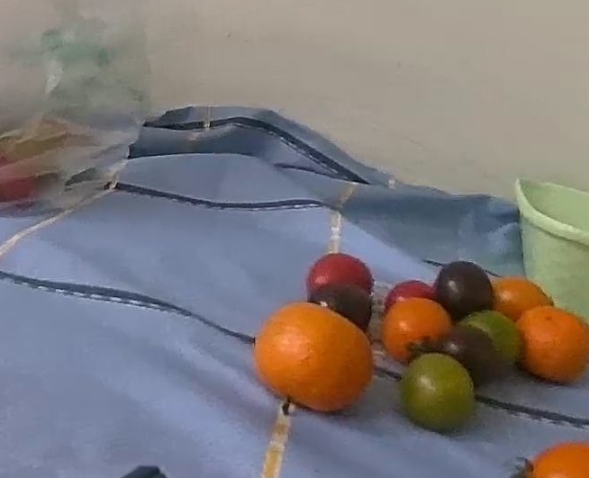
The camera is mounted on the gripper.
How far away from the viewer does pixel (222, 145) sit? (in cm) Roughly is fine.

about 49cm

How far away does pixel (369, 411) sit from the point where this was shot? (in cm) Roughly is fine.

about 24cm

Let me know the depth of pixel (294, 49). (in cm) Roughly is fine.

about 49cm

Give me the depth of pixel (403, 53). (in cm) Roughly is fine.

about 48cm

